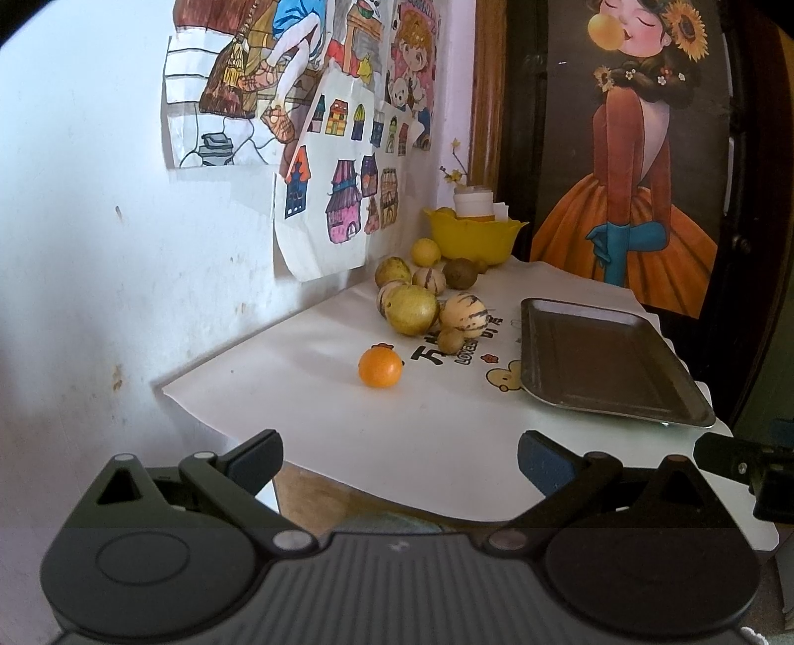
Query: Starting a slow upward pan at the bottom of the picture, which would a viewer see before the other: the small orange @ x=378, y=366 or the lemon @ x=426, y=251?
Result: The small orange
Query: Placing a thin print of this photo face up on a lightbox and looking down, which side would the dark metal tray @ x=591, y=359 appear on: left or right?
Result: Right
